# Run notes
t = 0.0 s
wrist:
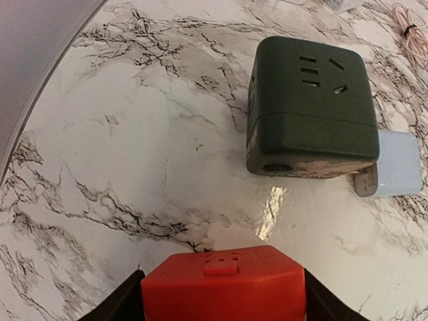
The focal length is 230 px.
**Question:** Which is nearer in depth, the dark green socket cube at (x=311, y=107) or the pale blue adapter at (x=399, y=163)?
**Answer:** The dark green socket cube

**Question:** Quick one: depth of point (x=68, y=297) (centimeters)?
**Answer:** Approx. 12cm

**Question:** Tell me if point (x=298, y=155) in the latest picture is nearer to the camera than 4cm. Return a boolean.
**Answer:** False

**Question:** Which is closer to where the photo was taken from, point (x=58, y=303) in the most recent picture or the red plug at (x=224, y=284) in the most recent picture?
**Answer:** The red plug at (x=224, y=284) in the most recent picture

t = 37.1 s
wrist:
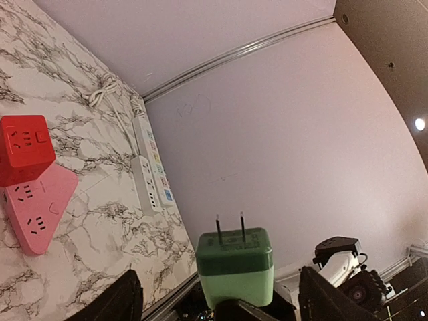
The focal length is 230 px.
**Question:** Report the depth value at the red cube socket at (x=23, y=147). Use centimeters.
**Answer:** Approx. 17cm

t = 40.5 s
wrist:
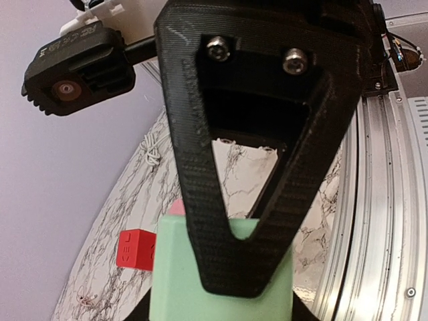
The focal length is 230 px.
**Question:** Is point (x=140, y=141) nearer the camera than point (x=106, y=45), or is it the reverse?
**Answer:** Point (x=106, y=45)

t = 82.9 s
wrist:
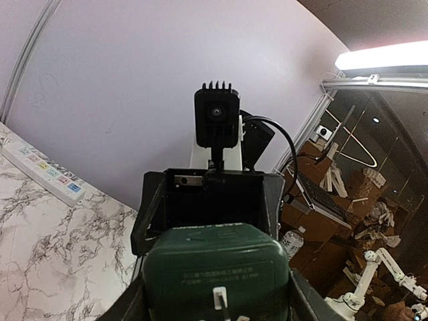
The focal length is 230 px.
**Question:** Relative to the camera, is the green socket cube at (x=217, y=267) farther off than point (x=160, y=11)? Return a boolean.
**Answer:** False

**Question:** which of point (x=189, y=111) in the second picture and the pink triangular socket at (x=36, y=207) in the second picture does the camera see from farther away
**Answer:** Point (x=189, y=111) in the second picture

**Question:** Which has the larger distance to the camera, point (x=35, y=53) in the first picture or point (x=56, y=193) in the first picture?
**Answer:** Point (x=35, y=53) in the first picture

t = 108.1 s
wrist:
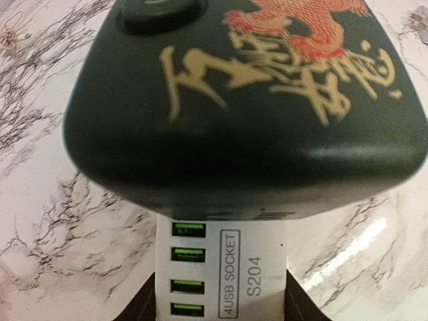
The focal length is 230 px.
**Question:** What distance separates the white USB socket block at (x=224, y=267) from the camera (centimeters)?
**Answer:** Approx. 8cm

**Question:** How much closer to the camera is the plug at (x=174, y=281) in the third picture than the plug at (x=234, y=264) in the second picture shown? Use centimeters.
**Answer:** 6cm

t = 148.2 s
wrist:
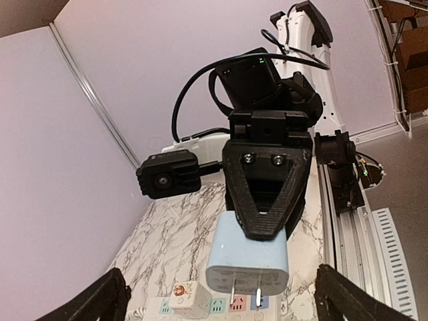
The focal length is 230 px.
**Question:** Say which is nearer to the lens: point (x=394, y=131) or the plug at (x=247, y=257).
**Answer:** The plug at (x=247, y=257)

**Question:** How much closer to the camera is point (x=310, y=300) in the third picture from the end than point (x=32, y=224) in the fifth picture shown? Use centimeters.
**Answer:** 6cm

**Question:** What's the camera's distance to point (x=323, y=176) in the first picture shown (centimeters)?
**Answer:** Approx. 12cm

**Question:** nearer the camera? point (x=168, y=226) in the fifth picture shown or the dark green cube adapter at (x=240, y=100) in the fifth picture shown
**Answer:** The dark green cube adapter at (x=240, y=100) in the fifth picture shown

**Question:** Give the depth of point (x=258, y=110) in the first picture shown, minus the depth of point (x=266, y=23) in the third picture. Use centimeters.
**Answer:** 4cm

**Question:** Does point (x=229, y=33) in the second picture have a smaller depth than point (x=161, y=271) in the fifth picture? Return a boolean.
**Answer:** False

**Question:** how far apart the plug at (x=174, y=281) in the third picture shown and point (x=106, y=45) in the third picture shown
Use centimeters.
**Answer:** Approx. 9cm

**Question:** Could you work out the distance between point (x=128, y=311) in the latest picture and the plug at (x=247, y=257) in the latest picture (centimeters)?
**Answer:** Approx. 56cm

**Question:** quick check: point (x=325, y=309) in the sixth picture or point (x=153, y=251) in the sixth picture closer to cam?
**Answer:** Point (x=325, y=309) in the sixth picture

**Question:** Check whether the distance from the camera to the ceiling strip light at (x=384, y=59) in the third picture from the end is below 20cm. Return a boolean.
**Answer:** False

